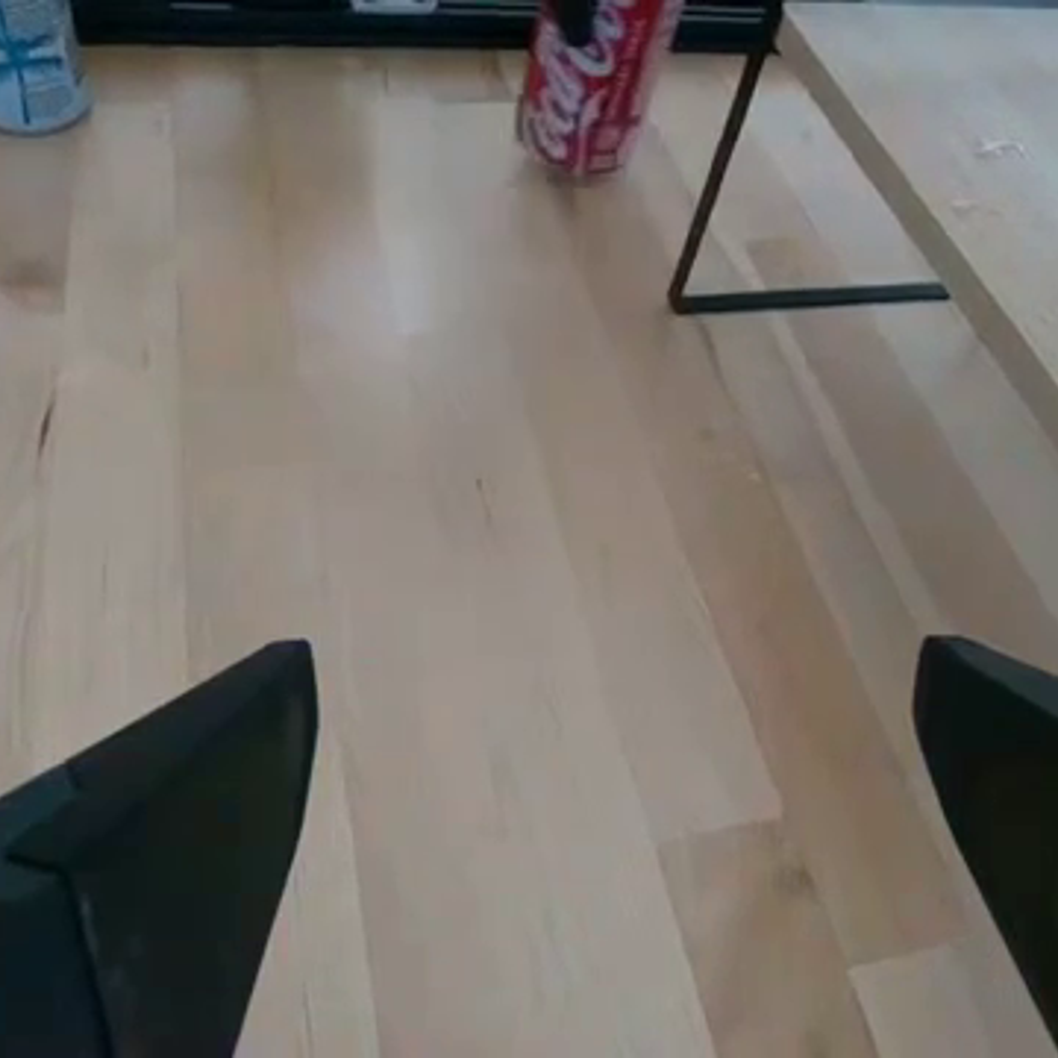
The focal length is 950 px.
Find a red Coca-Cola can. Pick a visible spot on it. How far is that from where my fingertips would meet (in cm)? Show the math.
Where the fingertips would meet: at (611, 686), depth ≈ 10.9 cm
Red Coca-Cola can: at (571, 48), depth ≈ 45.4 cm
Forward = object depth - fingertip depth = 45.4 - 10.9 = 34.5 cm
Right of the fingertips ≈ 1.5 cm
Down from the fingertips ≈ -24.7 cm
Distance = √(forward² + right² + down²) = √(34.5² + 1.5² + (-24.7)²) = 42.5 cm
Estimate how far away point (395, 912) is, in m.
0.28
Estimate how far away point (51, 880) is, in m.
0.06
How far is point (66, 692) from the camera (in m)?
0.31
